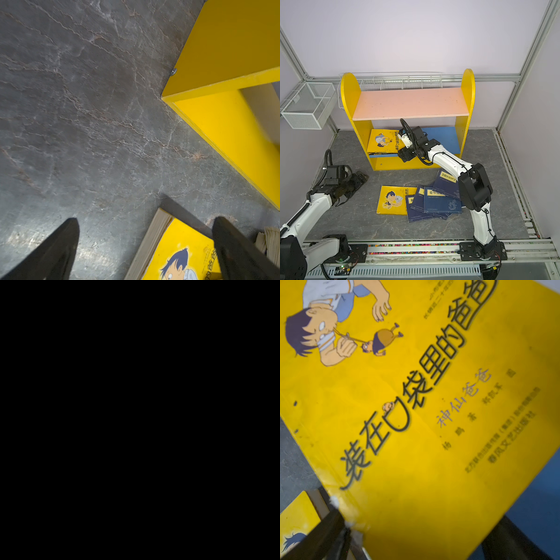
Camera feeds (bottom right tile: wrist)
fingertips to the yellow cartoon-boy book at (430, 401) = 6 cm
